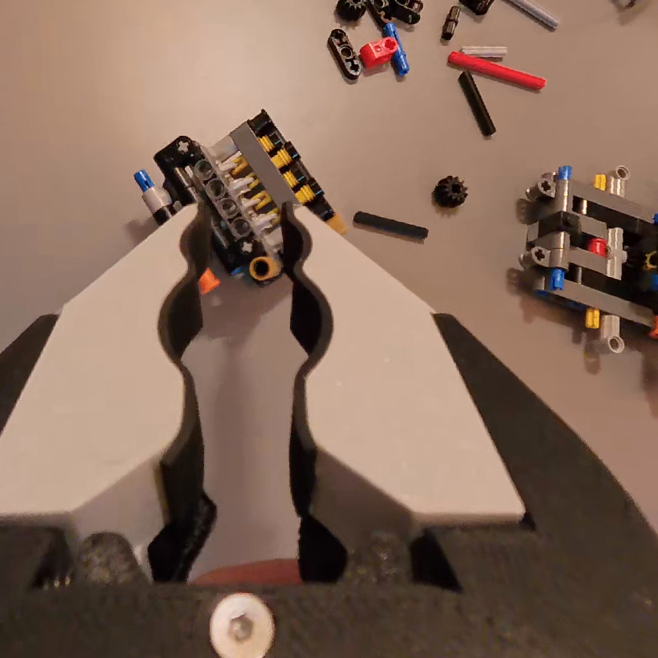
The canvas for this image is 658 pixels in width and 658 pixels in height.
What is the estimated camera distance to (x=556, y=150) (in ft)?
0.842

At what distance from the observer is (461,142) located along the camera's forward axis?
0.791 ft

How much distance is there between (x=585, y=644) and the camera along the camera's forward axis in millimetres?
61

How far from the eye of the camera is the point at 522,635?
5.7 centimetres

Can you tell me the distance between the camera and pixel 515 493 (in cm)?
7.3

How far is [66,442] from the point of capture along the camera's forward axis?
69mm

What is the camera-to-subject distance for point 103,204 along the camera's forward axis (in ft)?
0.612
